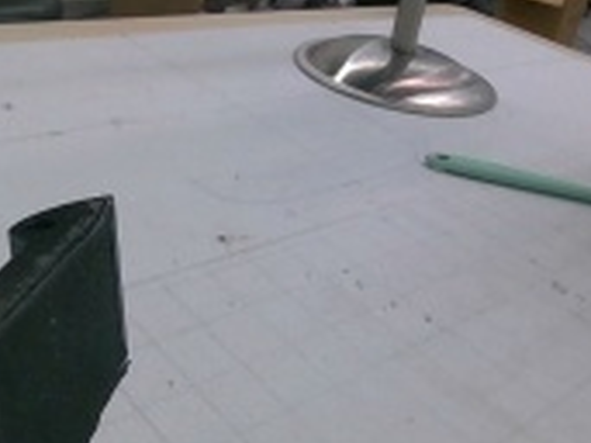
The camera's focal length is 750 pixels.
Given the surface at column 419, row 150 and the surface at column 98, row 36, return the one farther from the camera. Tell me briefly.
The surface at column 98, row 36, I'd say.

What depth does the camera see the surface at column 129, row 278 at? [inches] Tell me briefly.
It's 11.0 inches away.

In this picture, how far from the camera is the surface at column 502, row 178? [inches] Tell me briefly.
It's about 16.0 inches away.

